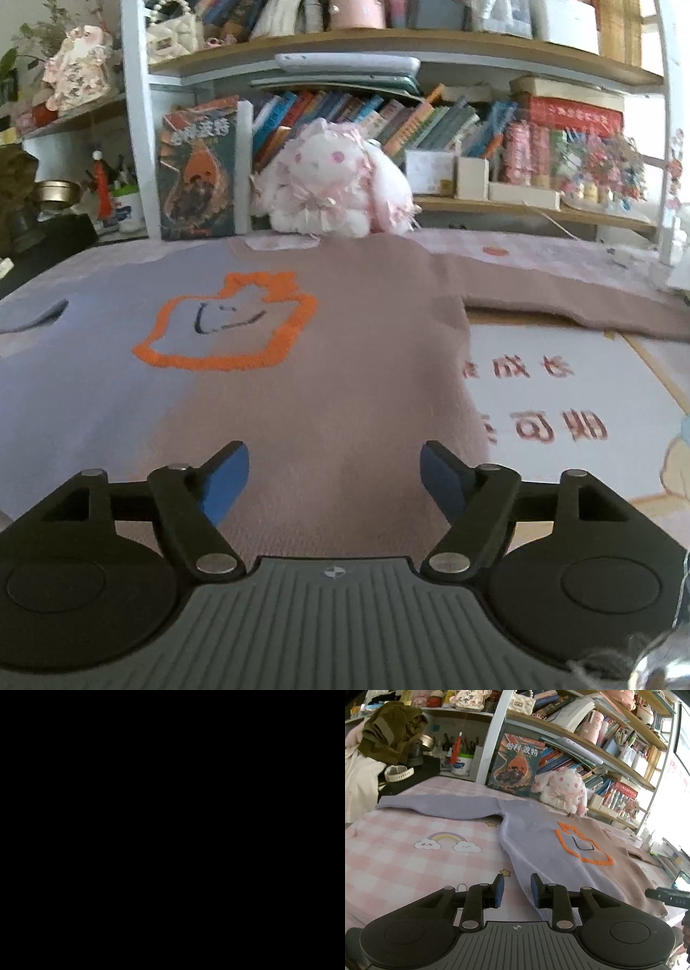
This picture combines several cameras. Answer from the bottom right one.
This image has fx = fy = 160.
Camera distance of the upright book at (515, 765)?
0.567 m
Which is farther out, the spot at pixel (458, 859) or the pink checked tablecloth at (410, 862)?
The spot at pixel (458, 859)
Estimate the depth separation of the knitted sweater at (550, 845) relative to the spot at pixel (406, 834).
0.103 m
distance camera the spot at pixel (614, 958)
0.035 m
